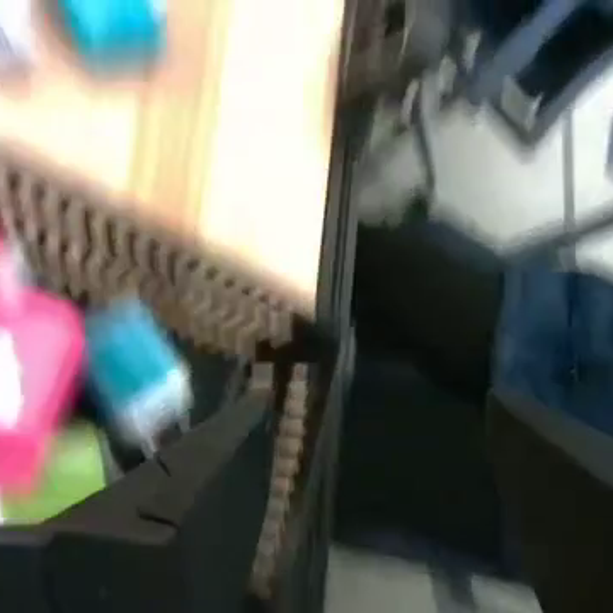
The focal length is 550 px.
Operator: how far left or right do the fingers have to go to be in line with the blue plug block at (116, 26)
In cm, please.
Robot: Left: 9.4 centimetres.
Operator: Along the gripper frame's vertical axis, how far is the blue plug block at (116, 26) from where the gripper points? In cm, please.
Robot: Up: 8.7 centimetres.
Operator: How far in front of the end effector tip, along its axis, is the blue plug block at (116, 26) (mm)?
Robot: 137 millimetres.
